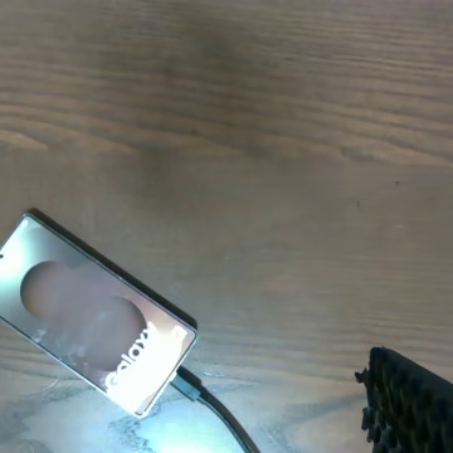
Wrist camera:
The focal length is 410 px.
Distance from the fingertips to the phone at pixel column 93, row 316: 22.7 centimetres.
